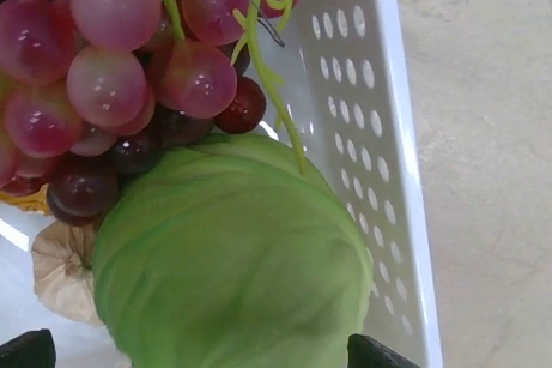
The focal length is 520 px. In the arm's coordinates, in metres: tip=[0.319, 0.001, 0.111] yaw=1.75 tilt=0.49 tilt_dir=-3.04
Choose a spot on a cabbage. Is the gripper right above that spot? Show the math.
Cabbage: at (234, 266)
Spot straight below the gripper: (198, 337)
Offset right in the picture: about 0.011 m
Offset up in the picture: about 0.020 m
Picture right, in the arm's axes = (cos(yaw), sin(yaw)) = (cos(1.75), sin(1.75)) = (-0.178, 0.984)
Picture up, in the arm's axes = (-sin(yaw), cos(yaw)) = (-0.984, -0.178)
Move = offset right * picture right + offset up * picture up = 0.011 * (-0.178, 0.984) + 0.020 * (-0.984, -0.178) = (-0.022, 0.007) m
Target = tip + move = (0.319, 0.001) + (-0.022, 0.007) = (0.297, 0.008) m
Length of the move = sqrt((-0.022)^2 + 0.007^2) = 0.023 m
Lined up (within 0.02 m)? 0.023 >= 0.02, so no
